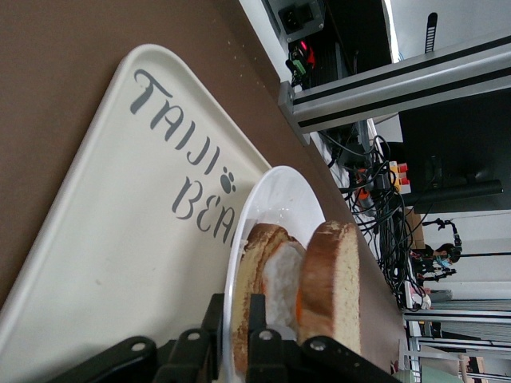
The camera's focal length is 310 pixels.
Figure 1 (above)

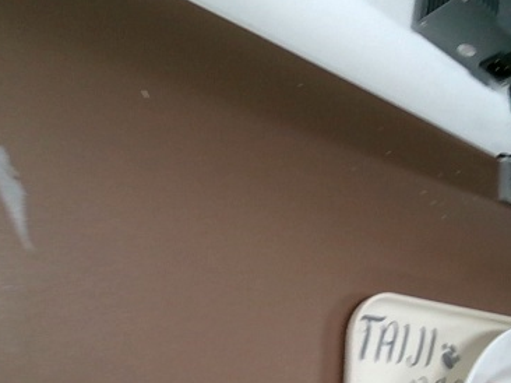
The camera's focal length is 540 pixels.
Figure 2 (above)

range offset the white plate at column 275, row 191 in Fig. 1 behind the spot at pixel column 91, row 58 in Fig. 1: 9 cm
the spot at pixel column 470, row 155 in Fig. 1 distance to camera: 82 cm
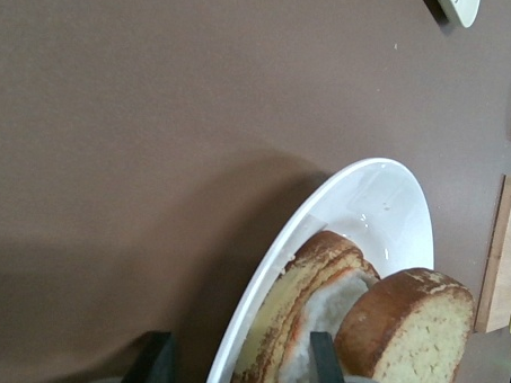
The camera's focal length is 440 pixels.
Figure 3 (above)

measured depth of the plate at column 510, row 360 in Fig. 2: 41 cm
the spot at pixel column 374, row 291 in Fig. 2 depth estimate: 38 cm
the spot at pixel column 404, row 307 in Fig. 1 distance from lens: 127 cm
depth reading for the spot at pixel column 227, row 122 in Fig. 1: 22 cm
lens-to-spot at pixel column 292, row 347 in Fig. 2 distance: 34 cm
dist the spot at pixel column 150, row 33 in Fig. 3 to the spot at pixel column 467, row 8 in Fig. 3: 31 cm
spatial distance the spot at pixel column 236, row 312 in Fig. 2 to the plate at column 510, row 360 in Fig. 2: 24 cm
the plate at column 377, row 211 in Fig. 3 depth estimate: 24 cm
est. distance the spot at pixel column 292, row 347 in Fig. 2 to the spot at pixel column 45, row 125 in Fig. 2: 19 cm
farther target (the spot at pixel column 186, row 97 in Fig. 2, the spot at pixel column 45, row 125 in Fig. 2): The spot at pixel column 186, row 97 in Fig. 2
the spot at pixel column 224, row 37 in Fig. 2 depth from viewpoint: 37 cm
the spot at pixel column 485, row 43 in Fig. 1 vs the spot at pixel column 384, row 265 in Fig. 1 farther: The spot at pixel column 384, row 265 in Fig. 1
